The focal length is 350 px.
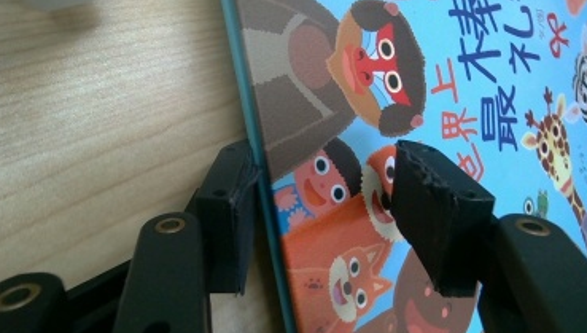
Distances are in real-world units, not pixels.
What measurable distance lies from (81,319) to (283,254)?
0.149 ft

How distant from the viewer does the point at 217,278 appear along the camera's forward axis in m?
0.076

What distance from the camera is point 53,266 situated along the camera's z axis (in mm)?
84

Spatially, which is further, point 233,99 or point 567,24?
point 567,24

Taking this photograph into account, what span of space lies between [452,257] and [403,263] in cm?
3.7

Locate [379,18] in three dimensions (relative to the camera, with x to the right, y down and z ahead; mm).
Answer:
(27, -46, 107)

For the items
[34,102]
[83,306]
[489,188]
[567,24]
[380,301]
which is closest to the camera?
[83,306]

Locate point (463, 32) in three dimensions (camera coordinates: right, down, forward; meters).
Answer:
(0.067, -0.053, 0.135)

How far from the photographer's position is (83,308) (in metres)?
0.064

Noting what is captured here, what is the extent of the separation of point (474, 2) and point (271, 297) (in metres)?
0.139

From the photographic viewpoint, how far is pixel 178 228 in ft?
0.224

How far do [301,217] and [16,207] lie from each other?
6.9 cm

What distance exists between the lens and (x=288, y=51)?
3.62 inches

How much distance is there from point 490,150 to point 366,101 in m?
0.074

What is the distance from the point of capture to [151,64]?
0.098 meters

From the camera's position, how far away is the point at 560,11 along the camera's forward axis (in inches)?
7.16

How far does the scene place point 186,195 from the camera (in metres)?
0.101

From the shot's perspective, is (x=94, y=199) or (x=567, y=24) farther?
(x=567, y=24)

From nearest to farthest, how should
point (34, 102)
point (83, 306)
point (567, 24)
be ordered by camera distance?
1. point (83, 306)
2. point (34, 102)
3. point (567, 24)

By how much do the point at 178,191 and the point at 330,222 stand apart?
0.044m

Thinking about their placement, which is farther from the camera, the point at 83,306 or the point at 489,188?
the point at 489,188

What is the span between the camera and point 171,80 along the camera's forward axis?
0.328 feet

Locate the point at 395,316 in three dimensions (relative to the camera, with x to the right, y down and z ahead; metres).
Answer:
(0.031, 0.046, 0.106)
